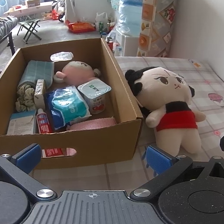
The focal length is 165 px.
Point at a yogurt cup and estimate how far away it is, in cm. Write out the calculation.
Pixel: (95, 95)
Edge pixels: (89, 80), (104, 108)
Size in the image = sqrt((104 - 89)^2 + (108 - 80)^2) = 32 px
Actual size ≈ 7.4 cm
Distance from the camera = focal length * actual size / size in the image = 165 * 7.4 / 32 = 38.2 cm
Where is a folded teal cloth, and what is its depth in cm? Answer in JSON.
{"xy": [37, 72], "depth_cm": 47.1}
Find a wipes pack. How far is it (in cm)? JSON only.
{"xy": [67, 109], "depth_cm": 34.3}
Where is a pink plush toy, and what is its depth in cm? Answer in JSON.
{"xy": [77, 72], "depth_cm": 43.3}
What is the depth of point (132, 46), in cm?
106.3
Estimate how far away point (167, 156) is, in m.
0.101
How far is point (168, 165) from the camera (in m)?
0.096
